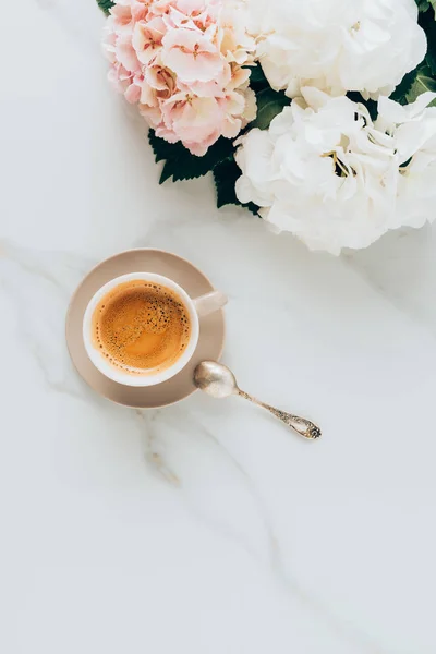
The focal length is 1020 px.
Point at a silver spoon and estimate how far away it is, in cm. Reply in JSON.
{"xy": [229, 387], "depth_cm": 79.1}
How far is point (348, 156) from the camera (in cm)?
69.7
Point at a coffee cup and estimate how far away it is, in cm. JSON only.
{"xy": [143, 319], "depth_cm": 79.4}
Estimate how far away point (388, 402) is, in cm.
83.4
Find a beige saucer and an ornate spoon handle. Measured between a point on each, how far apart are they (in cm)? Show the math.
Beige saucer: at (145, 266), depth ≈ 79.4 cm
Ornate spoon handle: at (287, 418), depth ≈ 81.6 cm
Gap in the image plane ≈ 16.4 cm
Depth gap = 81.6 - 79.4 = 2.2 cm
Distance = √(gap in the image plane² + depth gap²) = √(16.4² + 2.2²) = 16.5 cm
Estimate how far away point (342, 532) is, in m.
0.83
